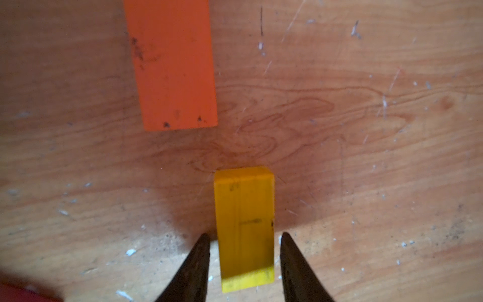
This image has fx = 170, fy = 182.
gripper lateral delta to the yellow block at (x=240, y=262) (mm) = 2 left
